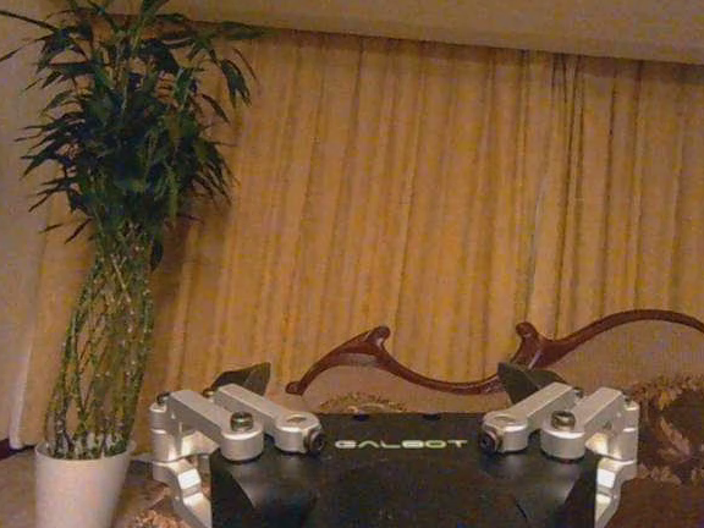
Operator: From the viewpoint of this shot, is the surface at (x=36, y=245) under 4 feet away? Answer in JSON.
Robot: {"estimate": false}
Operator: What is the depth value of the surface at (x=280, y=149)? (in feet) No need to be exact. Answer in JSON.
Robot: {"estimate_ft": 8}
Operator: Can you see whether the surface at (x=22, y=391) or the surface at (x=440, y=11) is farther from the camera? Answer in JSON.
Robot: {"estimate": "surface at (x=22, y=391)"}
